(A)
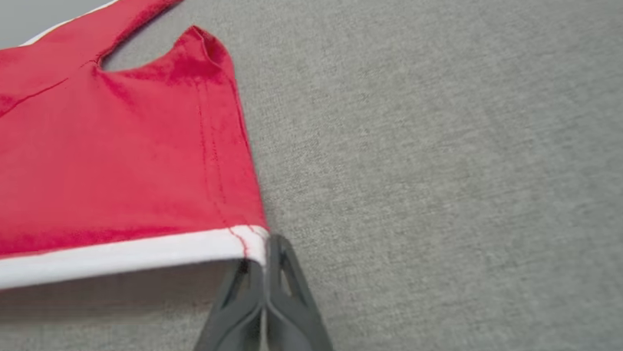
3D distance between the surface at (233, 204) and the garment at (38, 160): 114 mm
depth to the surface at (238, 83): 187 mm
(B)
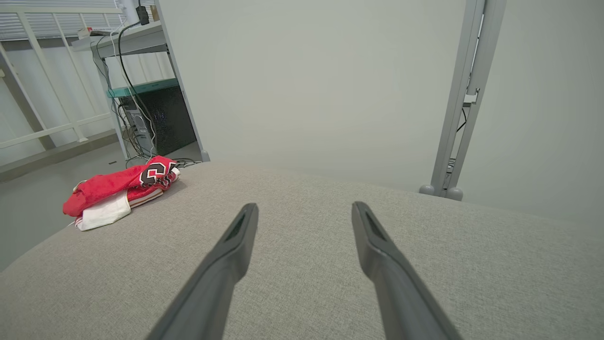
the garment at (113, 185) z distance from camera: 427 mm
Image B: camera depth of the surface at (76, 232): 409 mm
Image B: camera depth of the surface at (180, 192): 483 mm
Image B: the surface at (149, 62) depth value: 2595 mm
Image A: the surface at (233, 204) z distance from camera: 130 mm
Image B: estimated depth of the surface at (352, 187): 456 mm
